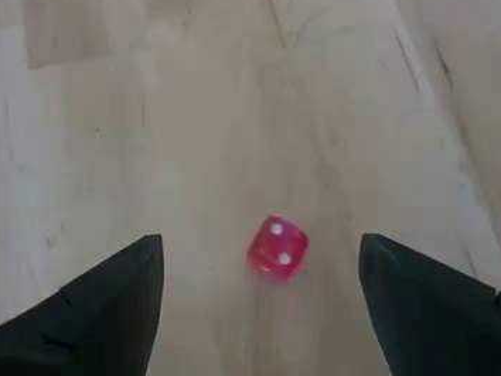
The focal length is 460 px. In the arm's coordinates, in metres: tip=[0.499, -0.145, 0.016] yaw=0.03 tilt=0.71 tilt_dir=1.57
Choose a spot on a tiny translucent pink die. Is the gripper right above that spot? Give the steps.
Tiny translucent pink die: pixel (276, 246)
Spot straight below the gripper: (257, 266)
Offset right in the picture ≈ 0.005 m
Offset up in the picture ≈ 0.005 m
Picture right, in the arm's axes = (cos(yaw), sin(yaw)) = (cos(0.03), sin(0.03)) = (1.000, 0.030)
Picture up, in the arm's axes = (-sin(yaw), cos(yaw)) = (-0.030, 1.000)
Move = offset right · picture right + offset up · picture up = 0.005 · (1.000, 0.030) + 0.005 · (-0.030, 1.000) = (0.005, 0.005) m
New position = tip + move = (0.499, -0.145) + (0.005, 0.005) = (0.504, -0.140) m
Length of the move = √(0.005² + 0.005²) = 0.007 m
Lined up (within 0.02 m)? 0.007 < 0.02, so yes
